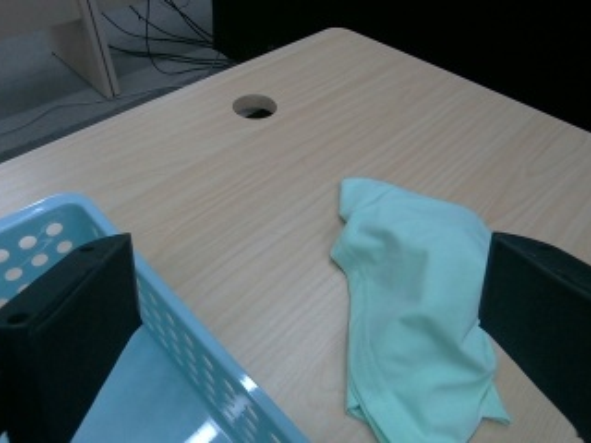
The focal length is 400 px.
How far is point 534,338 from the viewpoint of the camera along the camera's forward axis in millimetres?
82

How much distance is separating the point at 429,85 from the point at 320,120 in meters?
0.17

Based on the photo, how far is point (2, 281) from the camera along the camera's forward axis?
218mm

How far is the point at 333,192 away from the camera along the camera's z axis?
363 mm

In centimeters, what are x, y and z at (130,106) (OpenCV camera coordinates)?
(-67.1, -46.9, 159.2)

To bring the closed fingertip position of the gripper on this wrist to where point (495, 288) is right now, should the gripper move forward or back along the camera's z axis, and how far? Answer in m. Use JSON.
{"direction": "back", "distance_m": 0.020}

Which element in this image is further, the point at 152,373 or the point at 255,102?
the point at 255,102

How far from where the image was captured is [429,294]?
23.2 centimetres

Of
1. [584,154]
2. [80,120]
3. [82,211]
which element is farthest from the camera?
[80,120]

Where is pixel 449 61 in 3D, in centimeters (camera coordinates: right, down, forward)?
(32.6, -33.9, 86.1)

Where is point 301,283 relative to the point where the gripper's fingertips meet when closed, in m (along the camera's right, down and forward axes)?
(0.000, 0.038, 0.182)

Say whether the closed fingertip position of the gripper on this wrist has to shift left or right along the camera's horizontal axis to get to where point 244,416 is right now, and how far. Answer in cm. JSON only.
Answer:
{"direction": "left", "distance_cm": 2.8}

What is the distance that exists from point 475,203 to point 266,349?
23.3 centimetres

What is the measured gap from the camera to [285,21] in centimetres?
117.9

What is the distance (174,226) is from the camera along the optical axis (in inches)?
12.70

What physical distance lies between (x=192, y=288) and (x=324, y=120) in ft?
0.80

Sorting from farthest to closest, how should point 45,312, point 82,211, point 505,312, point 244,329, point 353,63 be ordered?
point 353,63
point 244,329
point 82,211
point 505,312
point 45,312

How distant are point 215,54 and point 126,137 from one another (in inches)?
65.64

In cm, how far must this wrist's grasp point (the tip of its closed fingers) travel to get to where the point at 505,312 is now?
5.0

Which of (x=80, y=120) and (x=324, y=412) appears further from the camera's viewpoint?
(x=80, y=120)

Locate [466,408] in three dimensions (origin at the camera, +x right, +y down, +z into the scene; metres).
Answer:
(0.096, 0.106, 0.230)

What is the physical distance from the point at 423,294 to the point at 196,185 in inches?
8.49

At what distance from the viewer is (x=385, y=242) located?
27.8 centimetres

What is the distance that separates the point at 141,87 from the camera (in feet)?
5.46

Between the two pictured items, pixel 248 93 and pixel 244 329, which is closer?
pixel 244 329

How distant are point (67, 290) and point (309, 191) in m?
0.30

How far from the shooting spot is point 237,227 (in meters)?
0.33
